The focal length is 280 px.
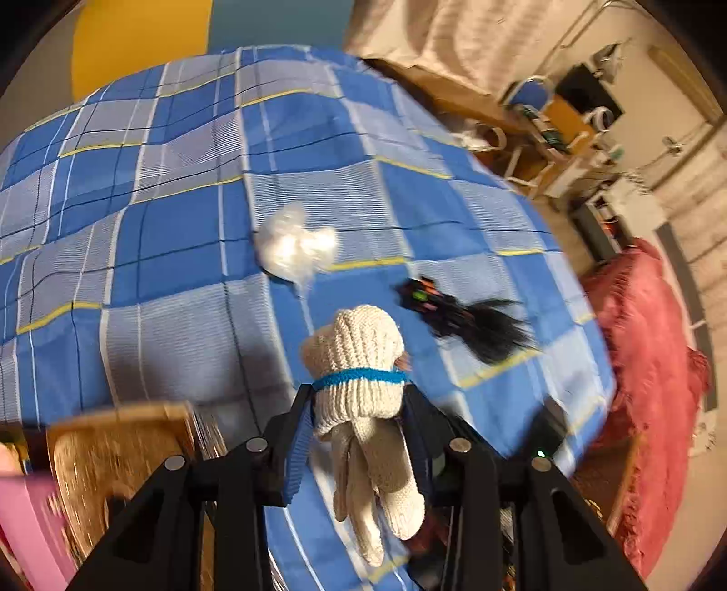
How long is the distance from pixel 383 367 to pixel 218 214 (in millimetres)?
271

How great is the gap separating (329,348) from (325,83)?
488 mm

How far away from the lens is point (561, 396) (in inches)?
13.17

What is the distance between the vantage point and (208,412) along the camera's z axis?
20.1 centimetres

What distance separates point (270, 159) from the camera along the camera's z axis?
1.085ft

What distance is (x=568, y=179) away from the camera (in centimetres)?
146.2

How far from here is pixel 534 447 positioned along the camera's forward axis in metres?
0.14

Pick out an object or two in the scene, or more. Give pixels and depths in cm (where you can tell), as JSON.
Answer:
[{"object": "red blanket", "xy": [650, 387]}, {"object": "white crumpled plastic cap", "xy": [296, 248], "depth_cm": 24.3}, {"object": "blue plaid bed", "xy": [159, 227], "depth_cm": 24.3}, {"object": "blue band", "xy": [359, 375]}]

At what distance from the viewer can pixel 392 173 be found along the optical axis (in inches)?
13.64

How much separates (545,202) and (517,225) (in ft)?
6.45

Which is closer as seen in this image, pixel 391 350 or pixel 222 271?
pixel 391 350

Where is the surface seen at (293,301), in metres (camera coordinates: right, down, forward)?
(-0.062, -0.016, 0.265)

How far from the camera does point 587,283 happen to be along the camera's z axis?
1149mm

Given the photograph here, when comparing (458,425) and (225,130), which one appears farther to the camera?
(225,130)

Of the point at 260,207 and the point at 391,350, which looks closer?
the point at 391,350

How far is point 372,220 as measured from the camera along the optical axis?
334mm

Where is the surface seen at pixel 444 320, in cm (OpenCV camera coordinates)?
(9.3, 0.3, 28.9)

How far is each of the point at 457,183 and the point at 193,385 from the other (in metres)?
0.49
